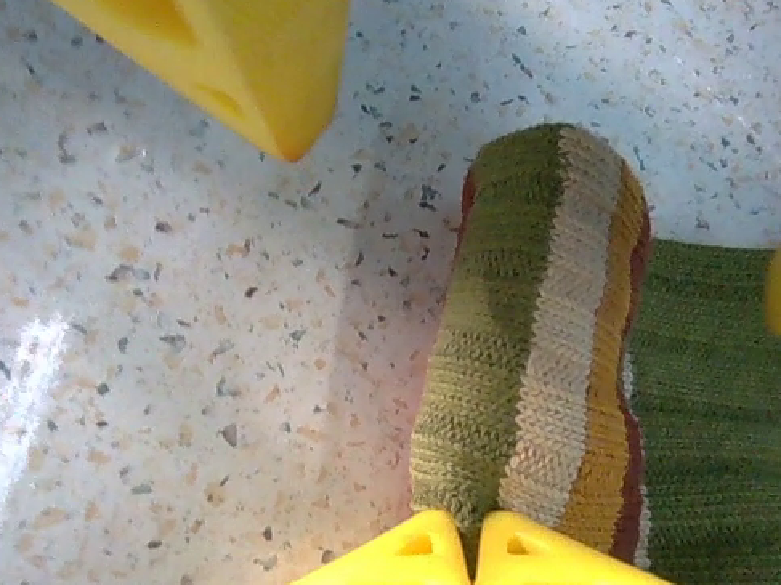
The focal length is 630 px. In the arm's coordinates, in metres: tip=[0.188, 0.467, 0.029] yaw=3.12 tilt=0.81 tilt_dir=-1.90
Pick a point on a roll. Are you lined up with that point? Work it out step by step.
Roll: pixel (544, 359)
Where the gripper would land if lowered straight down: (442, 543)
Gap right in the picture ≈ 0.007 m
Gap up in the picture ≈ 0.027 m
Picture right, in the arm's axes = (cos(yaw), sin(yaw)) = (cos(3.12), sin(3.12)) = (-1.000, 0.022)
Picture up, in the arm's axes = (-sin(yaw), cos(yaw)) = (-0.022, -1.000)
Move = gap right * picture right + gap up * picture up = 0.007 * (-1.000, 0.022) + 0.027 * (-0.022, -1.000) = (-0.008, -0.027) m
Goal = tip + move = (0.188, 0.467) + (-0.008, -0.027) = (0.180, 0.440) m
Distance to move = sqrt((-0.008)^2 + (-0.027)^2) = 0.028 m
Lined up (within 0.02 m)? 0.028 >= 0.02, so no
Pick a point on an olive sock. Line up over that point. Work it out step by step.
Olive sock: pixel (704, 407)
Where the gripper would land if lowered straight down: (442, 543)
Gap right in the picture ≈ 0.052 m
Gap up in the picture ≈ 0.025 m
Picture right, in the arm's axes = (cos(yaw), sin(yaw)) = (cos(3.12), sin(3.12)) = (-1.000, 0.022)
Picture up, in the arm's axes = (-sin(yaw), cos(yaw)) = (-0.022, -1.000)
Move = gap right * picture right + gap up * picture up = 0.052 * (-1.000, 0.022) + 0.025 * (-0.022, -1.000) = (-0.053, -0.024) m
Goal = tip + move = (0.188, 0.467) + (-0.053, -0.024) = (0.135, 0.443) m
Distance to move = sqrt((-0.053)^2 + (-0.024)^2) = 0.058 m
Lined up already (within 0.02 m)? 0.058 >= 0.02, so no
